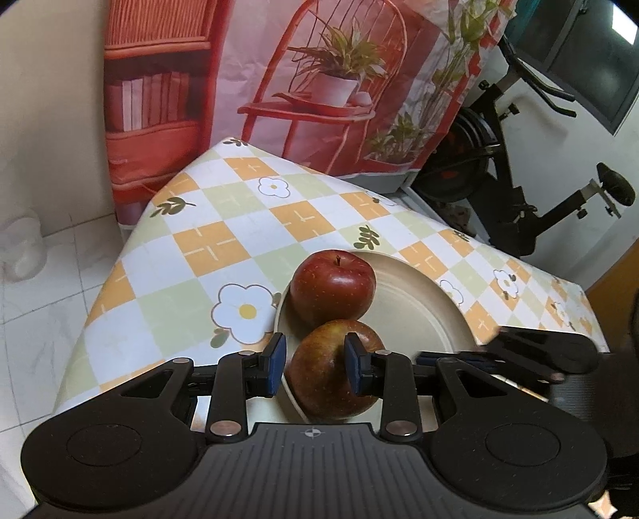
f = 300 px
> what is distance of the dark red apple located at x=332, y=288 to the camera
199 mm
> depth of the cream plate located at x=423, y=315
283 mm
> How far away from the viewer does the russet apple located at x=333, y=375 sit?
145 mm
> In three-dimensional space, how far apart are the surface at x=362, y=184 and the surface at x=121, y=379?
1083 mm
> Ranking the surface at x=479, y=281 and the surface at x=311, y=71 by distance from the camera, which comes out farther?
The surface at x=311, y=71
